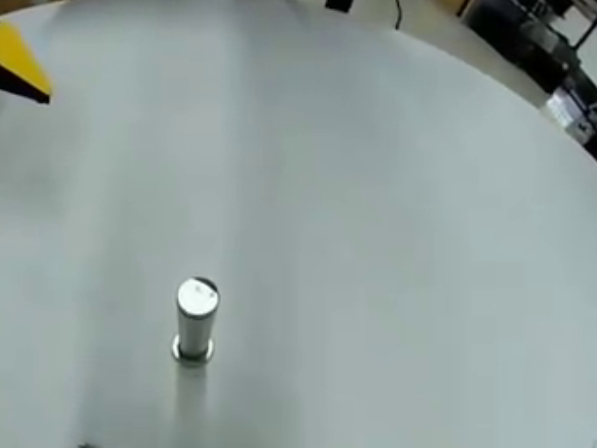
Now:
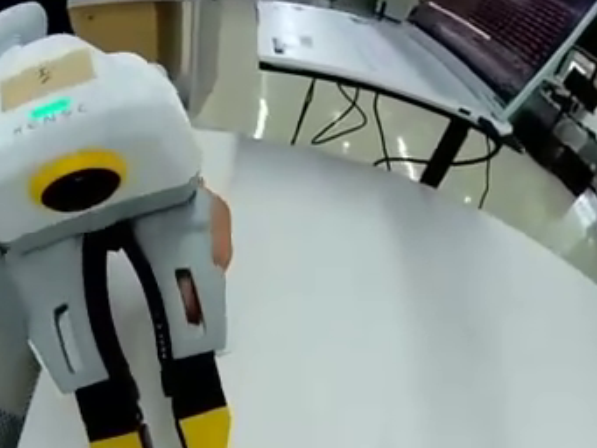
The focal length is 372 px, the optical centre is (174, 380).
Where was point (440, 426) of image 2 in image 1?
[314, 217]
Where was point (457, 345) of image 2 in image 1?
[342, 131]
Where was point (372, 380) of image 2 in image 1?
[190, 170]
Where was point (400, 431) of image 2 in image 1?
[238, 225]
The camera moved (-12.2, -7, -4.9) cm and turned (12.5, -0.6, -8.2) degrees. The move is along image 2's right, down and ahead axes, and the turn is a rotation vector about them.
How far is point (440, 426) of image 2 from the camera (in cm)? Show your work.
Same point in image 1: (314, 217)
Lens distortion: too large to triangulate
Depth by eye ≈ 23.3 cm
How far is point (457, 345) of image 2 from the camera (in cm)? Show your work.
Same point in image 1: (342, 131)
Lens distortion: too large to triangulate
Depth by eye ≈ 26.0 cm
